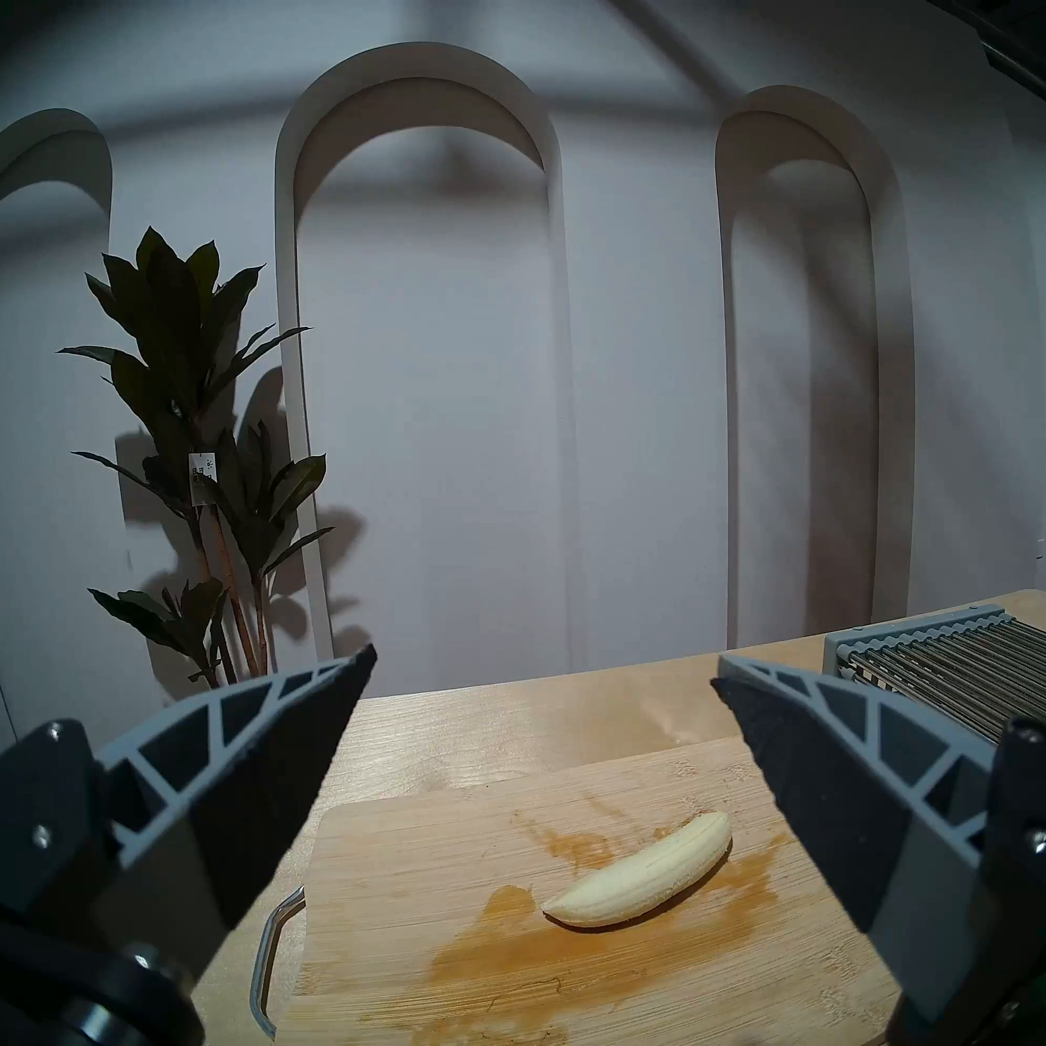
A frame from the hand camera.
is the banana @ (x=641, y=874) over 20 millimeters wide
yes
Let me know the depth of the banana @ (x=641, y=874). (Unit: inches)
Around 10 inches.
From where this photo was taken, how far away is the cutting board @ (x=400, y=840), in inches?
I'd say 13 inches.
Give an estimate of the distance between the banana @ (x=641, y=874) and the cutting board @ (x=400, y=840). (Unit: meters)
The distance is about 0.16 meters.
